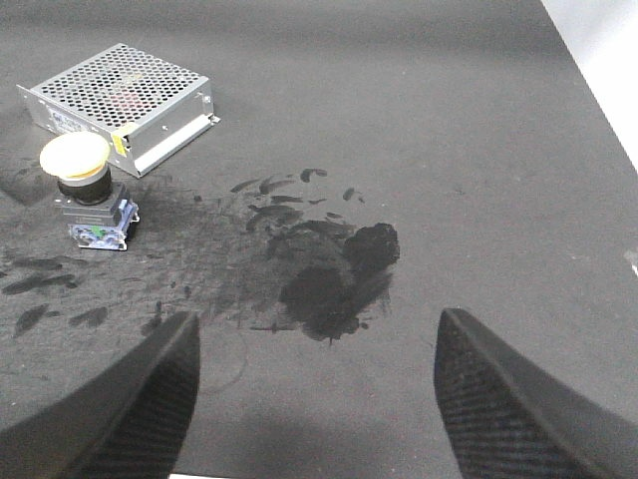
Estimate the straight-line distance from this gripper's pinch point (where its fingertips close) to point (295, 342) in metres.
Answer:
0.182

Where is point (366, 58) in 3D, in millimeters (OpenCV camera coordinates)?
(52, -177, 533)

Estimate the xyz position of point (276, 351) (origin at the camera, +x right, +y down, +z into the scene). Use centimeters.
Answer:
(-2.4, 7.6, 29.3)

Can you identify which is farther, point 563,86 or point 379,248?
point 563,86

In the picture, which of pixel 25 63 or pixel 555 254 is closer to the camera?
pixel 555 254

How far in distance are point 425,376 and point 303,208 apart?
0.503 ft

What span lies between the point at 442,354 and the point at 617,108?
1.424 ft

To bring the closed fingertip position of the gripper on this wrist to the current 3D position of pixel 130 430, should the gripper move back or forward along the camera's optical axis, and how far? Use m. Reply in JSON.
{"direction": "back", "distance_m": 0.043}

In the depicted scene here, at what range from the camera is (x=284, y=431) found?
262 millimetres

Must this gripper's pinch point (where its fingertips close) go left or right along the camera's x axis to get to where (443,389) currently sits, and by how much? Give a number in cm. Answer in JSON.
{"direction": "right", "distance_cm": 2.9}

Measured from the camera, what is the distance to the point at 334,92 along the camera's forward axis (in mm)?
486

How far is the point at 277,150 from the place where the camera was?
1.385 ft

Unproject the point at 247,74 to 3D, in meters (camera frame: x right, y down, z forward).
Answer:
(-0.072, -0.152, 0.505)

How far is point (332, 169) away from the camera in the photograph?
40.7 cm

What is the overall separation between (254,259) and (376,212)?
0.328 feet

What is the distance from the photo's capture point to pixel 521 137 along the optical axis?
44.1 cm

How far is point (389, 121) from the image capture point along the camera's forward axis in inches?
17.92

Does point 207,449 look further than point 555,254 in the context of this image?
No

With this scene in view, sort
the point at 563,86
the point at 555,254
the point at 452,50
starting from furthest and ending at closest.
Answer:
the point at 452,50 → the point at 563,86 → the point at 555,254

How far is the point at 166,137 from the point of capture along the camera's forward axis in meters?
0.407

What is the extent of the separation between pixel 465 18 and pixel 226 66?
0.298 meters

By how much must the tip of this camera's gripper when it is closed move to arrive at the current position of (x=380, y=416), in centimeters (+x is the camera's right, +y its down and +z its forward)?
(3.4, 7.5, 14.8)

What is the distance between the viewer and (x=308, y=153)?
0.421 metres

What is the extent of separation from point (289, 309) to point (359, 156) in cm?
16.3

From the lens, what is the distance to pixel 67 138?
303 mm

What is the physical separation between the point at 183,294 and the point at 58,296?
78 millimetres

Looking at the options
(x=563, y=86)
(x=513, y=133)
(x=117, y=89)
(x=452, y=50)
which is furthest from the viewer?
(x=452, y=50)
